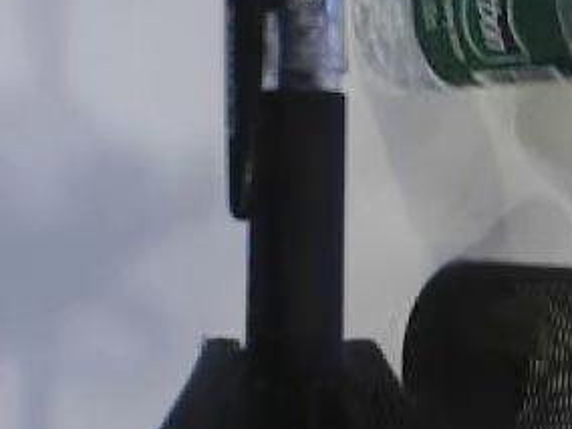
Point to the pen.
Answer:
(287, 119)

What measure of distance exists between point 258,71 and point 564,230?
395 mm

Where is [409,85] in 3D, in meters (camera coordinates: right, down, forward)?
(0.047, -0.049, 0.369)

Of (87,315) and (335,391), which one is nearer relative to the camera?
(335,391)

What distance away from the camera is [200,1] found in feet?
1.01

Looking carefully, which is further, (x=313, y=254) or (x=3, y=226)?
(x=3, y=226)

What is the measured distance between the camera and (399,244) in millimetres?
382

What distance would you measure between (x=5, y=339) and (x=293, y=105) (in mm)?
178

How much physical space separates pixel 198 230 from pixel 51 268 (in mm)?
53

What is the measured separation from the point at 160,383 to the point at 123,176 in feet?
0.21

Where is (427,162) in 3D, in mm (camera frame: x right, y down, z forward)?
(57, -21, 397)

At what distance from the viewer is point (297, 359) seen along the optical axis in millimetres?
105

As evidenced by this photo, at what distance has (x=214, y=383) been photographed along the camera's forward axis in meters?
0.10

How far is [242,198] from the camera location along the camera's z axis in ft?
0.36

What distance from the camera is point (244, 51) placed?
10.7cm

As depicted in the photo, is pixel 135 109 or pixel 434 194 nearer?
pixel 135 109

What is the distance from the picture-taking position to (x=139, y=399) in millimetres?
291

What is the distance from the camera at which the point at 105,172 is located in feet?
0.93
